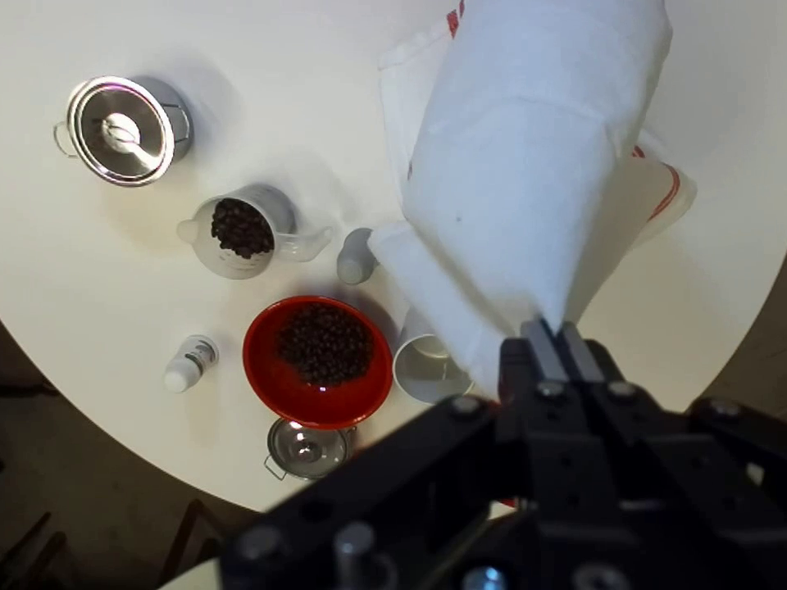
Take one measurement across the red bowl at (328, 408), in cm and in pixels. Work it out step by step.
Real span ~ 14.3 cm
Edge pixels: (317, 297), (317, 428)
Apparent span = 428 - 297 = 131 px
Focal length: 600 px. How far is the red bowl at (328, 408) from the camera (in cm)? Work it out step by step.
Depth = focal length * real span / apparent span = 600 * 14.3 / 131 = 65.5 cm
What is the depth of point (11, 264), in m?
0.69
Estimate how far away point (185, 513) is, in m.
1.70
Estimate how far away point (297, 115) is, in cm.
59.6
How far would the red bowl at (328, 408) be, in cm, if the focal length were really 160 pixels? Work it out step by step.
Depth = focal length * real span / apparent span = 160 * 14.3 / 131 = 17.5 cm
